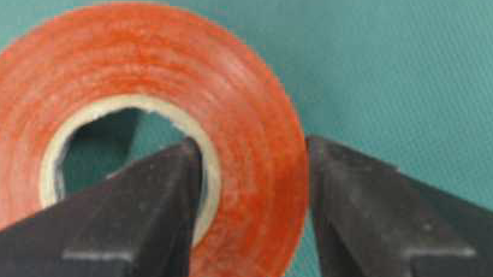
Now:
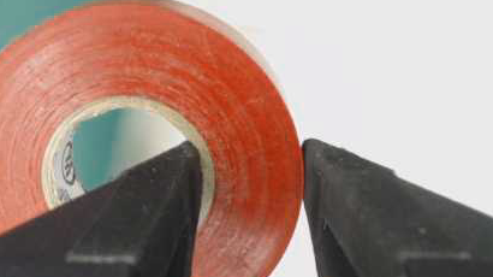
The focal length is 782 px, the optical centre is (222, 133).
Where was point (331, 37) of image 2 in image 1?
out of view
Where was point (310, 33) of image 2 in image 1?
out of view
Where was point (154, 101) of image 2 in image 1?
moved
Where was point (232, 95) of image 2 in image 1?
moved
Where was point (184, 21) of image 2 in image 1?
moved
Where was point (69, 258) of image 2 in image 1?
on the gripper
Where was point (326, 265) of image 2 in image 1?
on the gripper
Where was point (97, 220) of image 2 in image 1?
on the gripper
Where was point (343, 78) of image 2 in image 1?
out of view
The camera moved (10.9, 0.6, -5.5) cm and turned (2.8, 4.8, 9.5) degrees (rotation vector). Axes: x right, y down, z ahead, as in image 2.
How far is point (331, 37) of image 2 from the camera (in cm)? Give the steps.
Match in image 1: out of view, so can't triangulate
Depth ≈ 26.7 cm
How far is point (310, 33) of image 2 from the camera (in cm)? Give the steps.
Match in image 1: out of view, so can't triangulate
Depth ≈ 26.5 cm
